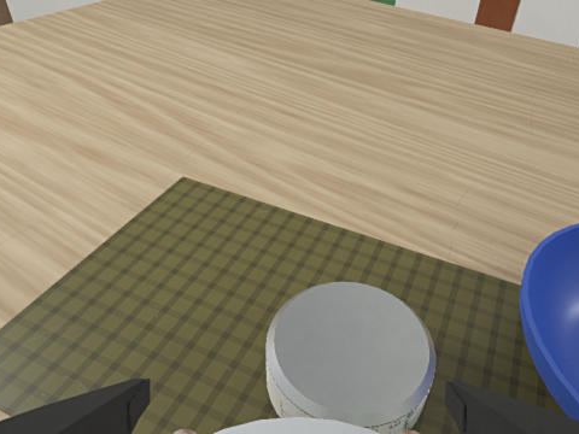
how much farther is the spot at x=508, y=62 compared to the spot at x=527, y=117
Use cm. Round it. about 12 centimetres
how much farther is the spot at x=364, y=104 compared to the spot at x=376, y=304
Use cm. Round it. about 26 centimetres
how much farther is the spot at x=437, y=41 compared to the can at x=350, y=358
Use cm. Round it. about 45 centimetres
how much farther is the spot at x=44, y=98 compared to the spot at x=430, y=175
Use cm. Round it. about 10 centimetres
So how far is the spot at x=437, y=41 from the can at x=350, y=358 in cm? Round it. about 59 centimetres
